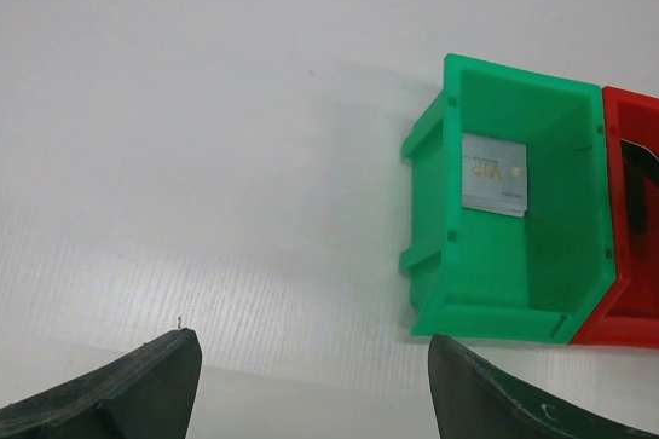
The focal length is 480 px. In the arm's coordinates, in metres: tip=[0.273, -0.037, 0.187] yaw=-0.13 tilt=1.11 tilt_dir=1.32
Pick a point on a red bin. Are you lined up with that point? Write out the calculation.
Red bin: pixel (655, 304)
Going straight down, the gripper lands at: (262, 363)
Error right in the image ≈ 0.328 m
Error up in the image ≈ 0.055 m
Image right, in the arm's axes = (cos(yaw), sin(yaw)) = (cos(-0.13), sin(-0.13)) = (0.992, -0.130)
Image up, in the arm's axes = (-sin(yaw), cos(yaw)) = (0.130, 0.992)
Move = error right × image right + error up × image up = 0.328 × (0.992, -0.130) + 0.055 × (0.130, 0.992) = (0.333, 0.012) m
New position = tip + move = (0.273, -0.037) + (0.333, 0.012) = (0.606, -0.025) m
Distance to move = √(0.333² + 0.012²) = 0.333 m
Lined up (within 0.02 m)? 0.333 ≥ 0.02, so no
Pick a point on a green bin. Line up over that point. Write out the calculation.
Green bin: pixel (492, 276)
Going straight down, the gripper lands at: (262, 363)
Error right in the image ≈ 0.175 m
Error up in the image ≈ 0.070 m
Image right, in the arm's axes = (cos(yaw), sin(yaw)) = (cos(-0.13), sin(-0.13)) = (0.992, -0.130)
Image up, in the arm's axes = (-sin(yaw), cos(yaw)) = (0.130, 0.992)
Move = error right × image right + error up × image up = 0.175 × (0.992, -0.130) + 0.070 × (0.130, 0.992) = (0.183, 0.047) m
New position = tip + move = (0.273, -0.037) + (0.183, 0.047) = (0.456, 0.010) m
Distance to move = √(0.183² + 0.047²) = 0.189 m
Lined up to begin with (within 0.02 m)? 0.189 ≥ 0.02, so no
